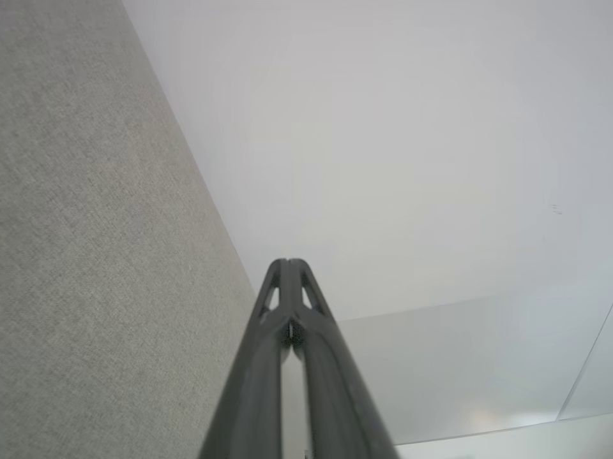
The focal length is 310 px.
Measured from the camera, the surface at x=16, y=101 is 16.7 cm away.
The distance between the camera and the surface at x=184, y=202 comes out to 35.0 cm.
Of the surface at x=85, y=350 and the surface at x=214, y=303, the one nearer the lens is the surface at x=85, y=350.
Of the surface at x=155, y=96 and the surface at x=32, y=178, the one with the larger depth is the surface at x=155, y=96.
The direct distance between the surface at x=32, y=178 and the surface at x=184, y=202 works out to 18.3 cm.
By my estimate, the surface at x=103, y=52 is 26.0 cm from the camera.
